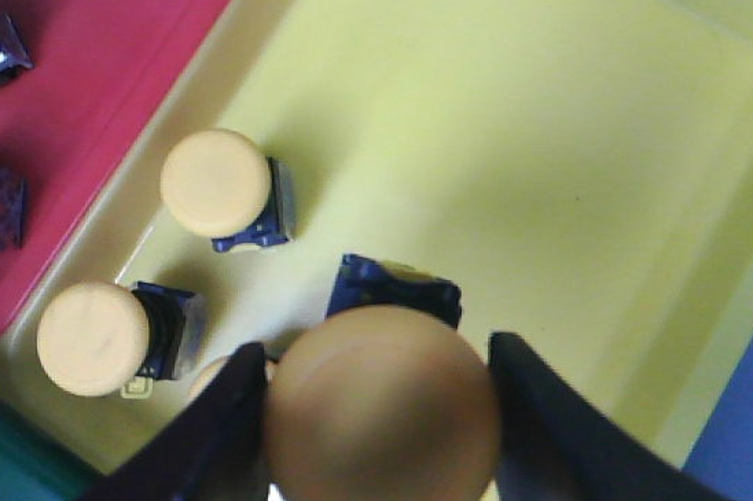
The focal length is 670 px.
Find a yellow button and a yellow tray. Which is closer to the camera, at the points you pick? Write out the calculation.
Yellow button: at (216, 170), depth: about 23.8 cm
Yellow tray: at (539, 99), depth: about 31.1 cm
Depths: 23.8 < 31.1
Answer: yellow button
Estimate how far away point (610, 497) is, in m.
0.068
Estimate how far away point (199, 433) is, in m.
0.084
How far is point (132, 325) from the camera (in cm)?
23.3
